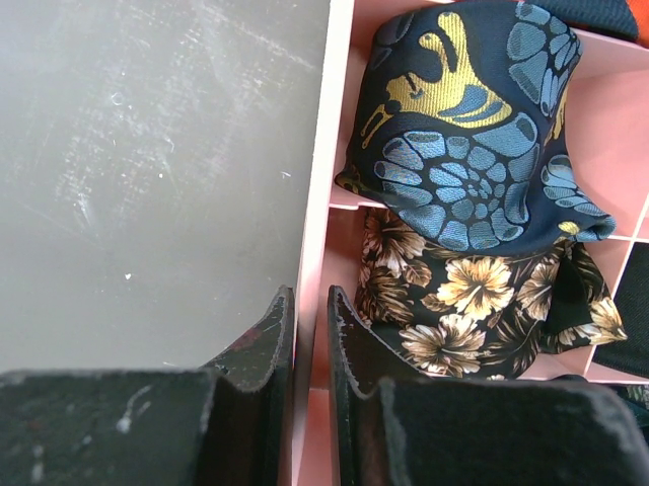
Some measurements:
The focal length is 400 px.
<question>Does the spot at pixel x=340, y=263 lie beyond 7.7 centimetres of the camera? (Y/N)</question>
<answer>Y.</answer>
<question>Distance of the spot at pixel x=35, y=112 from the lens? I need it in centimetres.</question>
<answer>17.3 centimetres.</answer>
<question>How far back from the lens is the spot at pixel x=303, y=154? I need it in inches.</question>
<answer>7.4 inches.</answer>
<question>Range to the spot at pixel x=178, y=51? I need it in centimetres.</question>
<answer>17.1 centimetres.</answer>
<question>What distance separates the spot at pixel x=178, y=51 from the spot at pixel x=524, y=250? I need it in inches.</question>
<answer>6.5 inches.</answer>
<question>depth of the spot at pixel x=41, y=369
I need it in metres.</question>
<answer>0.208 metres.</answer>
